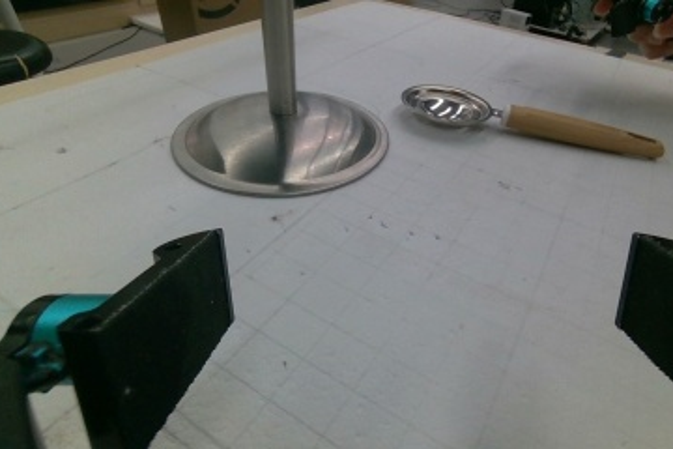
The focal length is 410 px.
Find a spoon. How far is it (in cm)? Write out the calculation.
Location: (451, 107)
Edge pixels: (402, 98), (658, 141)
Span in the image = √((658 - 402)² + (141 - 98)²) = 260 px
True span ≈ 20.2 cm
Depth = focal length × true span / span in the image = 410 × 20.2 / 260 = 31.9 cm
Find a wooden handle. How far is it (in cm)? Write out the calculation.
Location: (541, 124)
Edge pixels: (508, 116), (663, 151)
Span in the image = √((663 - 508)² + (151 - 116)²) = 159 px
True span ≈ 12.1 cm
Depth = focal length × true span / span in the image = 410 × 12.1 / 159 = 31.2 cm
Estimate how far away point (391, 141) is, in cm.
30.0
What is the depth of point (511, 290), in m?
0.196
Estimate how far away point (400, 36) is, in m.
0.504
